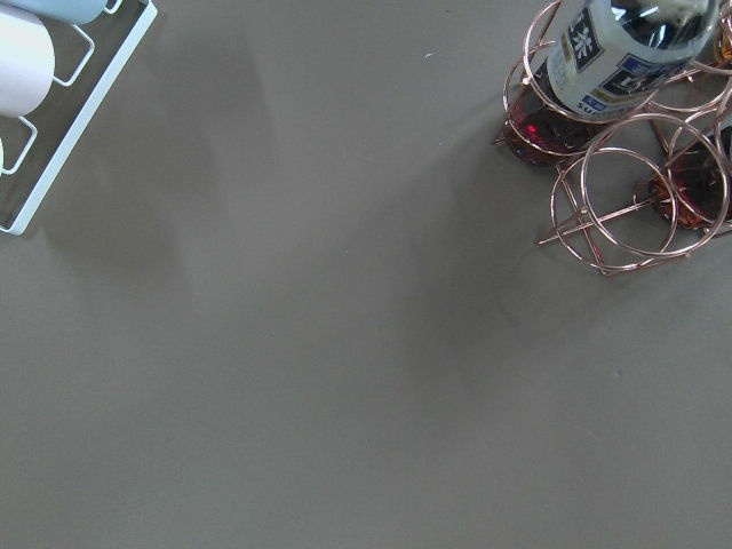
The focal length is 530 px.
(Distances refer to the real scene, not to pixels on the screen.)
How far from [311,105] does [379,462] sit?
29.1 centimetres

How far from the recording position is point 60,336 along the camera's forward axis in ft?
1.387

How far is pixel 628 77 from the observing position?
0.271m

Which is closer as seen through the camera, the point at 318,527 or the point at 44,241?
the point at 318,527

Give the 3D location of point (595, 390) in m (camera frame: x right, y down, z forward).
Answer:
(0.175, 0.087, 0.407)

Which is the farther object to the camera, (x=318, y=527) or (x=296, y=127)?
(x=296, y=127)

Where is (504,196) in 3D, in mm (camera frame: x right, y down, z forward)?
(111, -66, 429)

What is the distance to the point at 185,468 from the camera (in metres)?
0.407

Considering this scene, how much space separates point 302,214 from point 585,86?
0.226 metres

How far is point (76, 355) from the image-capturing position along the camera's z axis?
0.421m

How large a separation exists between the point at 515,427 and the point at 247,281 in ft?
0.776

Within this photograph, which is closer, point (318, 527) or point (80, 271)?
point (318, 527)

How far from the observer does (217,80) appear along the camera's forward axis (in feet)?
1.467

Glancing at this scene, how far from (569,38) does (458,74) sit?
0.494ft

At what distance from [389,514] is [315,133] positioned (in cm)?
30.5

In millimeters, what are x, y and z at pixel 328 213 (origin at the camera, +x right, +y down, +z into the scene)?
(-31, -52, 430)

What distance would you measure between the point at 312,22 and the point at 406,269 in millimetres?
226

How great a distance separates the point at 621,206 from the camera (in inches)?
16.74

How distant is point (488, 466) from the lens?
0.402 meters

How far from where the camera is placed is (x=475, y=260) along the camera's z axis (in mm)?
423

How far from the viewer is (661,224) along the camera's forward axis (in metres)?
0.423
